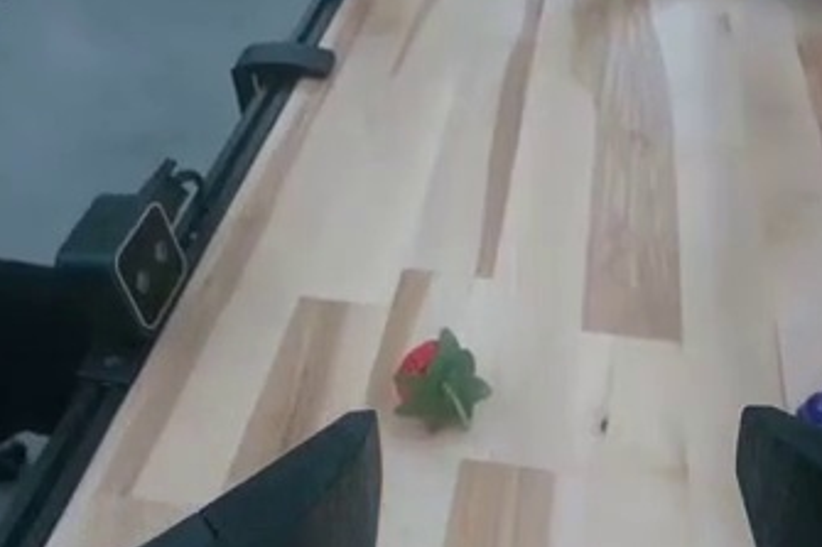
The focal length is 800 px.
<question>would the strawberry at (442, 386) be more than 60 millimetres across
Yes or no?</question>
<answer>no</answer>
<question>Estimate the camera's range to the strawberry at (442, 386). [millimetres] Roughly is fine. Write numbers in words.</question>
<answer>three hundred ten millimetres</answer>
